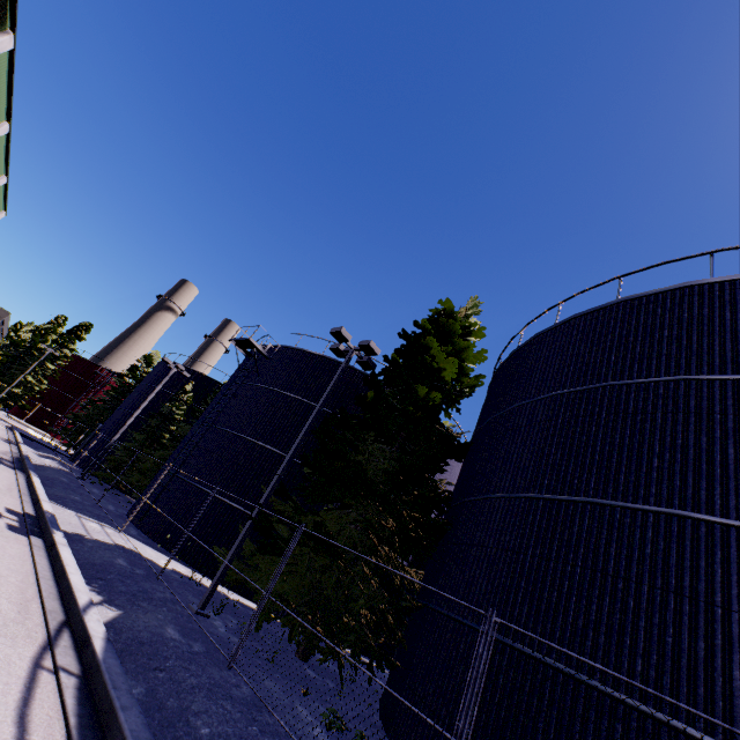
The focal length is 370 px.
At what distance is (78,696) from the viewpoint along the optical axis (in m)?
4.72

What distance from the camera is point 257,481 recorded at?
18.2 m

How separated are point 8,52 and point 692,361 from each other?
97.9ft

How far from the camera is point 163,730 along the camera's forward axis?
5.24 metres

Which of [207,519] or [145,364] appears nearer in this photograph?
[207,519]

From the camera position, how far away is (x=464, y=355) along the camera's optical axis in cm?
1620

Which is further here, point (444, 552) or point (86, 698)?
point (444, 552)

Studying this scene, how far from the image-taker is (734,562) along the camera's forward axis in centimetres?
590

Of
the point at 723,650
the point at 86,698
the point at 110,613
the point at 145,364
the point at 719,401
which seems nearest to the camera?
the point at 86,698

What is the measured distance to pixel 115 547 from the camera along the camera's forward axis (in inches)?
503

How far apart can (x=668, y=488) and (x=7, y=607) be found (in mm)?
11684

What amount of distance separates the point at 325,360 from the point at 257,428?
5.40 meters

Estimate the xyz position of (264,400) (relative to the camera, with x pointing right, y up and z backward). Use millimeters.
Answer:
(-5969, -1729, -20875)

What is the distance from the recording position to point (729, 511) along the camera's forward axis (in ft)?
20.7

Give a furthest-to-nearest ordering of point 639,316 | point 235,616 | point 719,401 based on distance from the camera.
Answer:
1. point 235,616
2. point 639,316
3. point 719,401

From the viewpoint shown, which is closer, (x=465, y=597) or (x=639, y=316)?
(x=465, y=597)

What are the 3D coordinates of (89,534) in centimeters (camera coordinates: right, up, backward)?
(-1000, -588, -1320)

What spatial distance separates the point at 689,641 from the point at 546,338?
344 inches

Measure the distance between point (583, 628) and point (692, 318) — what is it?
24.3 feet

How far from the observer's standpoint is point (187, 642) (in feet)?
26.5

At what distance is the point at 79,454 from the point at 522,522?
133 ft

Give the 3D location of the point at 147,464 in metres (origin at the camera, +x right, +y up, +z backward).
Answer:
(-17.39, -7.36, -28.91)

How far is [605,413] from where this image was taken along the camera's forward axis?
29.0 ft
